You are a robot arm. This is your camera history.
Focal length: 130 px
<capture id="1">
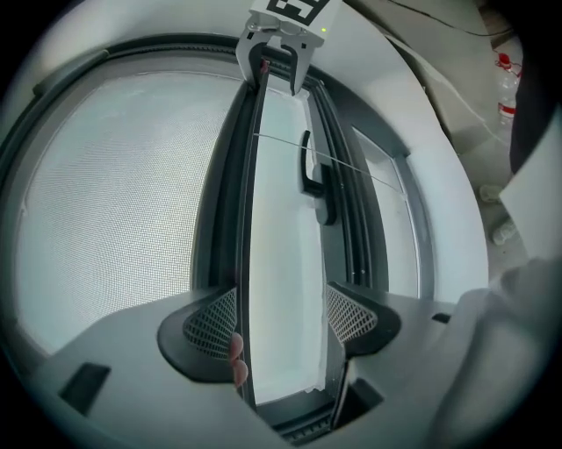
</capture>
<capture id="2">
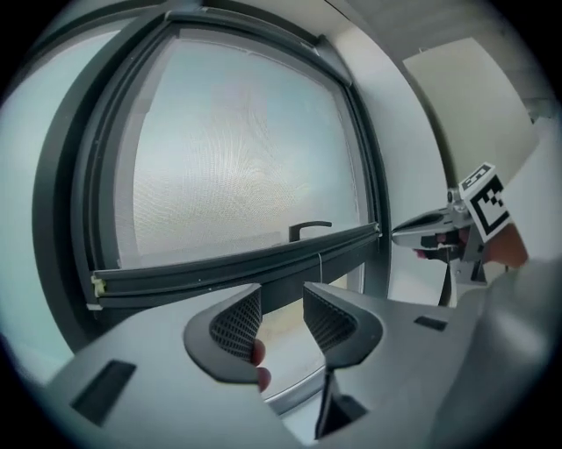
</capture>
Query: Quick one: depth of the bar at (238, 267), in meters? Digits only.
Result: 0.209
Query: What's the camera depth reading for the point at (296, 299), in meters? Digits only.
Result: 0.268
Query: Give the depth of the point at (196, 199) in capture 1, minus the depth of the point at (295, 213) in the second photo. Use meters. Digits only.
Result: -0.192
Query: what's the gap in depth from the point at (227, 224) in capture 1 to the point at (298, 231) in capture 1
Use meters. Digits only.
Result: 0.093
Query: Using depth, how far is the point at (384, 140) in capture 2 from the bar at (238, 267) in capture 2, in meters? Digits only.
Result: 0.736
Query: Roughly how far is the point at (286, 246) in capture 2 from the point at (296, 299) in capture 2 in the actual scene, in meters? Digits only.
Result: 0.124
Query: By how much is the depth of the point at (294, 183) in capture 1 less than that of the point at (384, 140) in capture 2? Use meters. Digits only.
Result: 0.216
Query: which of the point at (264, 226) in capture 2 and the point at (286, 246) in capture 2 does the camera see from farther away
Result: point at (264, 226) in capture 2
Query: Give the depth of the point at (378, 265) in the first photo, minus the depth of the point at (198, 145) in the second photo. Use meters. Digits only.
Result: -0.059
